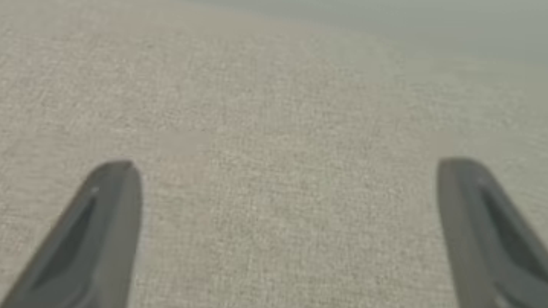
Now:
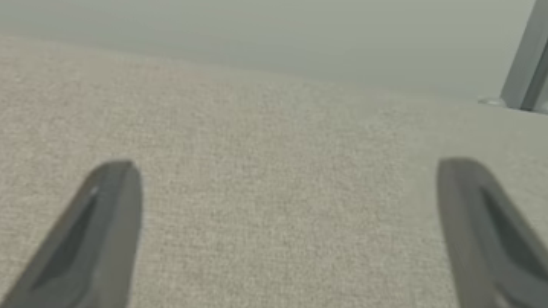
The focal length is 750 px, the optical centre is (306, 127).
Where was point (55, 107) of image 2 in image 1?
[140, 49]
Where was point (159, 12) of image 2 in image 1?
out of view
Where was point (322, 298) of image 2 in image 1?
[405, 238]
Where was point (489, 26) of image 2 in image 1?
out of view
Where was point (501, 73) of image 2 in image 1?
out of view
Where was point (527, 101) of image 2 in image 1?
out of view
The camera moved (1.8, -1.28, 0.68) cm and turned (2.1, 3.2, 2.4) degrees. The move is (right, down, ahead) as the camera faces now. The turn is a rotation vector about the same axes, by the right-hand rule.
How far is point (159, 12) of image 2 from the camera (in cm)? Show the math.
In image 1: out of view, so can't triangulate
Depth by eye ≈ 73.8 cm
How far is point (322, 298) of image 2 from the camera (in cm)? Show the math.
In image 1: (405, 238)
Lens distortion: small
With the camera's turn undone = (405, 238) rotated by (-2.1, -3.2, -2.4) degrees = (368, 262)
Parallax in x = 368 - 322 = 46 px
Pixels from centre = 368 - 306 = 62 px
Depth = (focal length * move right - pixels from centre * move ahead) / parallax = (750 * 1.8 - 62 * 0.68) / 46 = (1350 - 42.16) / 46 = 1307.84 / 46 = 28.4 cm
